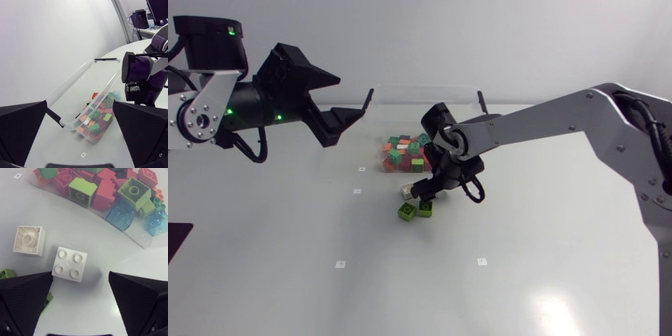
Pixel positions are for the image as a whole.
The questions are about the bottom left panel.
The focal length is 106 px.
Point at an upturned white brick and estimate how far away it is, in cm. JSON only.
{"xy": [29, 240], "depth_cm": 10.8}
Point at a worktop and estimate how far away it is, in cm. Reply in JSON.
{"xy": [133, 268], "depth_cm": 13.1}
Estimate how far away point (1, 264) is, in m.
0.117
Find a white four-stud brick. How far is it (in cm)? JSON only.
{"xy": [70, 263], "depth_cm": 10.7}
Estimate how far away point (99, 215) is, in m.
0.137
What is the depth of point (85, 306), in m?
0.115
